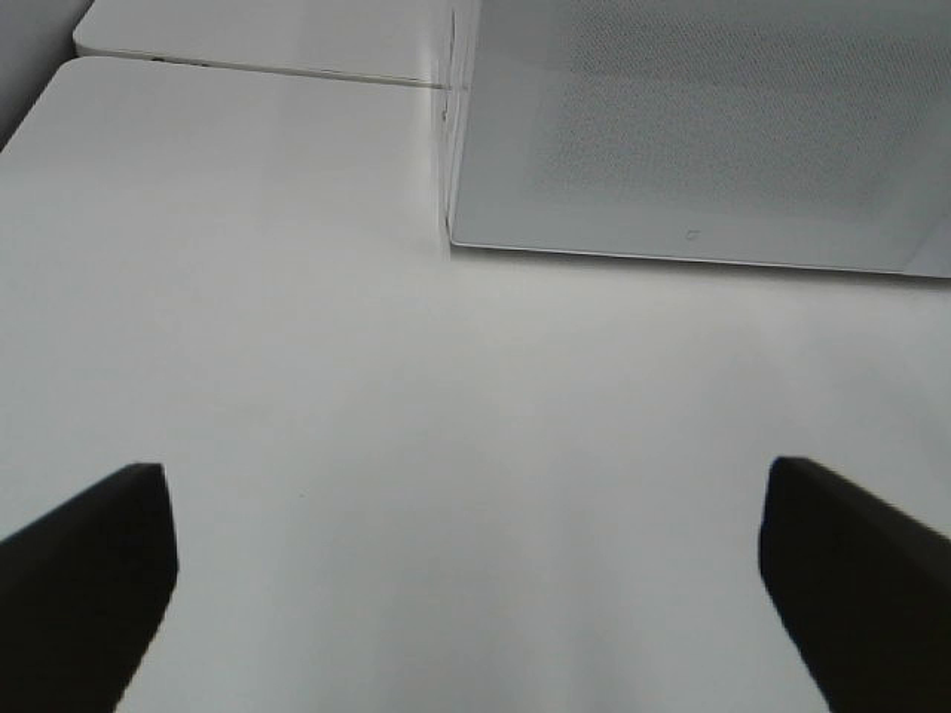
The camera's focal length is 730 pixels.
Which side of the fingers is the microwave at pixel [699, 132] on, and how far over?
14.5 cm right.
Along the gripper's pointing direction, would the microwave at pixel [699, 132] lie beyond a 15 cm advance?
Yes.
